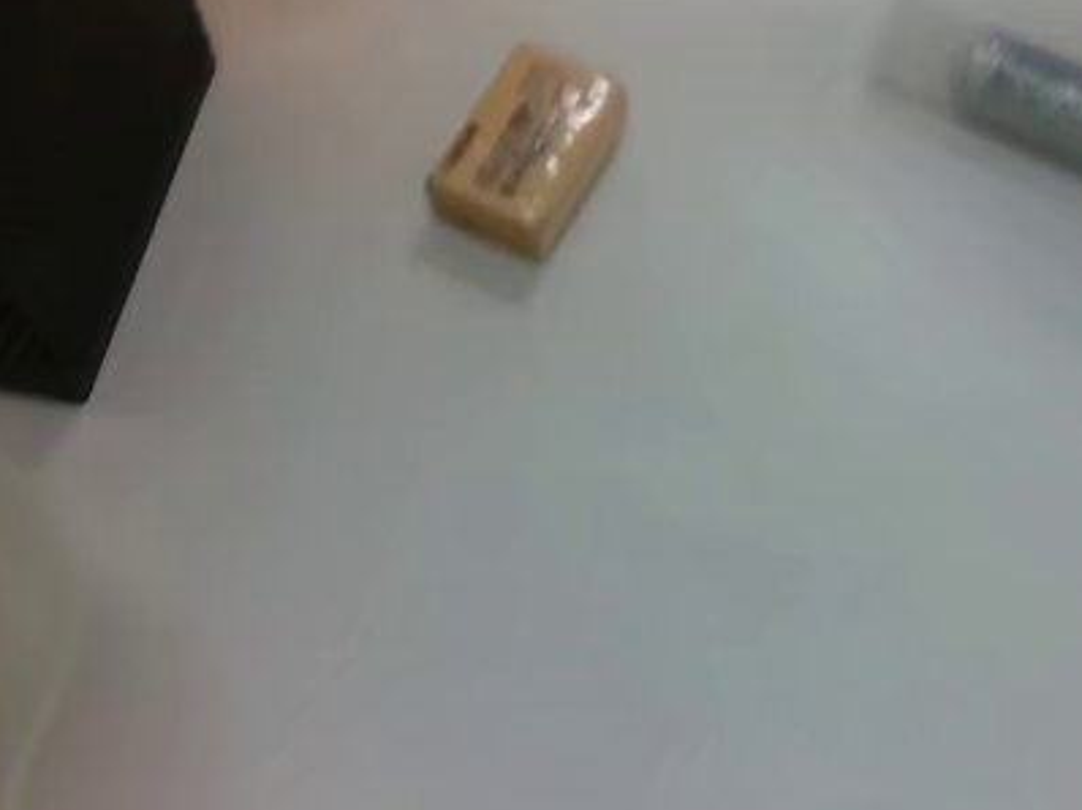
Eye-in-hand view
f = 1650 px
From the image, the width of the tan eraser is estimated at 2.4cm.
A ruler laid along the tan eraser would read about 3.5cm.
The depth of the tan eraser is 28.0cm.
